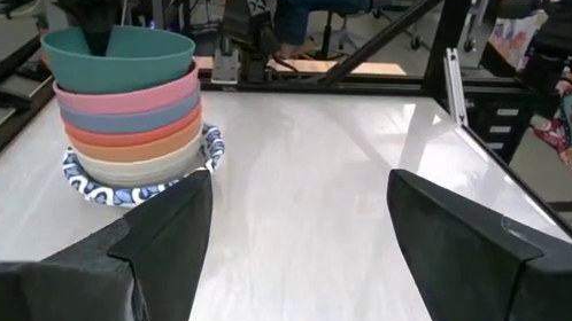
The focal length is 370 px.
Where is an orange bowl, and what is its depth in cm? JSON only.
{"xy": [148, 150], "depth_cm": 39.7}
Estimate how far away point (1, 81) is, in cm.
296.5
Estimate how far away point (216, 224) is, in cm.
46.1
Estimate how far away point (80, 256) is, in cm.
6.0
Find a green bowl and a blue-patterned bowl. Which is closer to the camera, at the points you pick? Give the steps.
Green bowl: at (86, 78), depth: about 35.5 cm
Blue-patterned bowl: at (115, 196), depth: about 41.1 cm
Comparison: 35.5 < 41.1
Closer to the camera: green bowl
